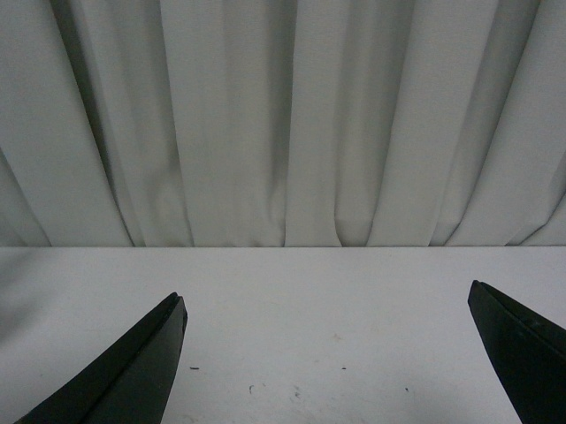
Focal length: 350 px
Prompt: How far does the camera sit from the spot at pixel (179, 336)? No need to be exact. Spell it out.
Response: ten centimetres

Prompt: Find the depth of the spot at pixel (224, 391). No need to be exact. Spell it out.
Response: thirty-three centimetres

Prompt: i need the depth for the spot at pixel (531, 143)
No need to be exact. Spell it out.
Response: forty-one centimetres

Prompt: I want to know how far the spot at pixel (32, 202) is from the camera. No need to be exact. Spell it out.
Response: forty-seven centimetres

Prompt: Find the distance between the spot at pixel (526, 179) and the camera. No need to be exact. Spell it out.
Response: forty-four centimetres

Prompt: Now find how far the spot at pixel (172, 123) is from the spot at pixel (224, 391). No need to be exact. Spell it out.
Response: thirty centimetres

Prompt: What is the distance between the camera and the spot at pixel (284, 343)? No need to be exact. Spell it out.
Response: thirty-nine centimetres

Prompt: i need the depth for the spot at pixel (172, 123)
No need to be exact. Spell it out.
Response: forty-two centimetres

